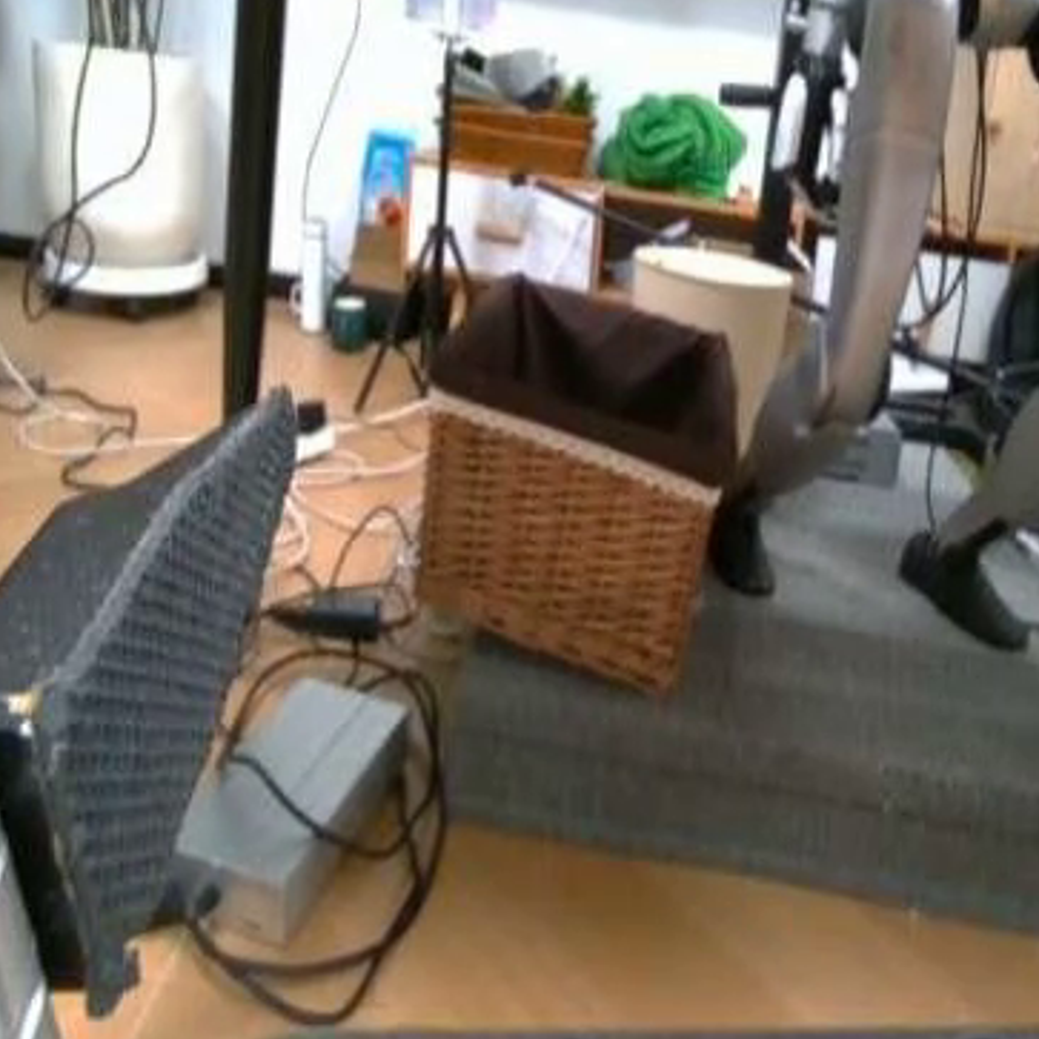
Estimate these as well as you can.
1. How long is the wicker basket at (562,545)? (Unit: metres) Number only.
0.287
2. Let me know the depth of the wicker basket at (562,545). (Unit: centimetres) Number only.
96.0
